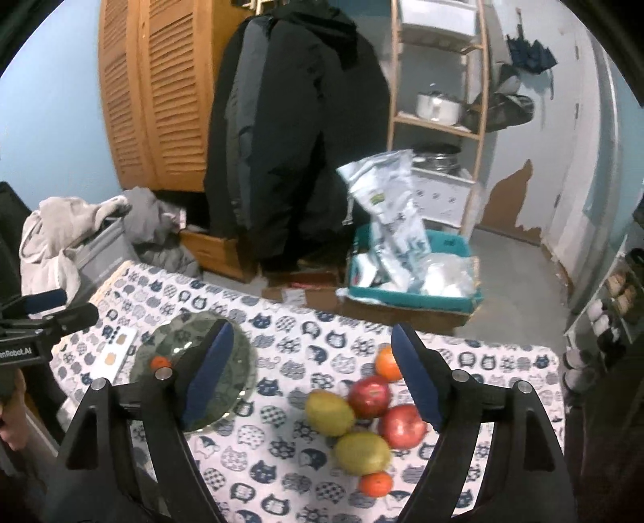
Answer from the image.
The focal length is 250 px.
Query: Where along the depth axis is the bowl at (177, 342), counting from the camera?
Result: 17.2 inches
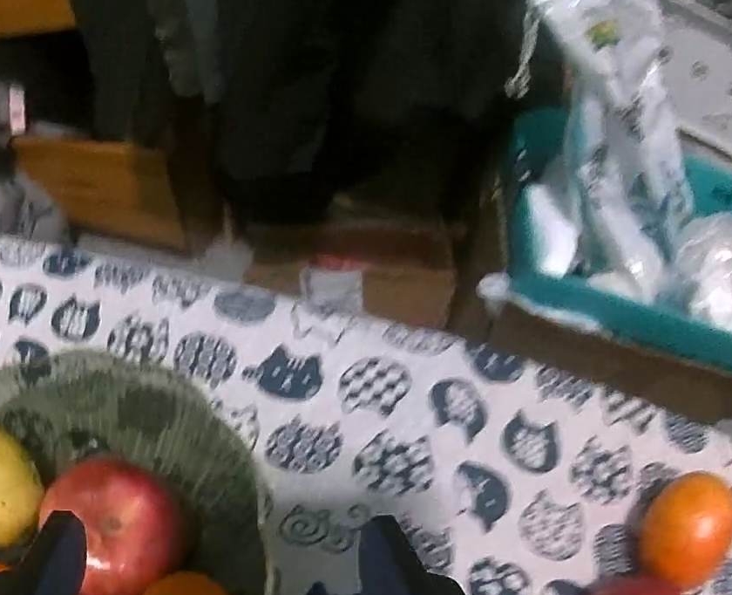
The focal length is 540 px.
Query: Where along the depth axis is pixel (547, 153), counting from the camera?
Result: 22.5 inches
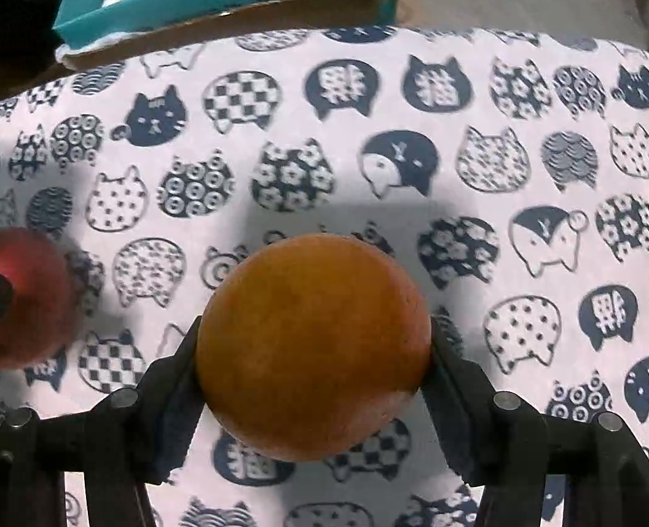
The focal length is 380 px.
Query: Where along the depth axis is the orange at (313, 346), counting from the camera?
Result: 3.1 inches
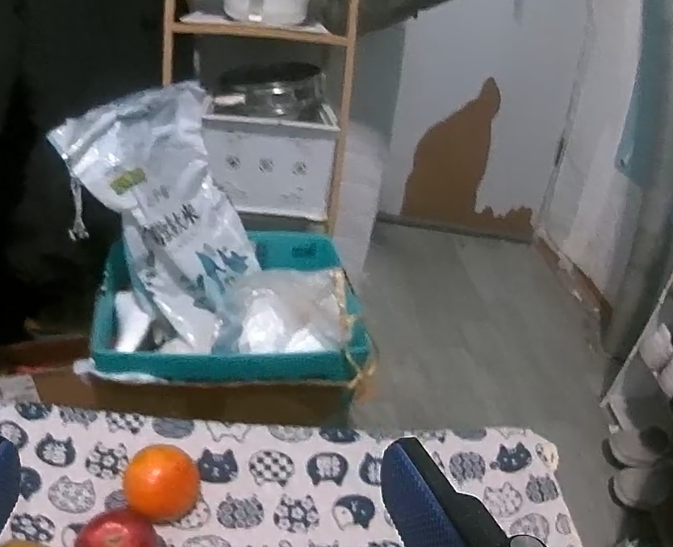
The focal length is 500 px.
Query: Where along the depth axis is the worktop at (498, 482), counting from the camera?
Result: 18.2 inches
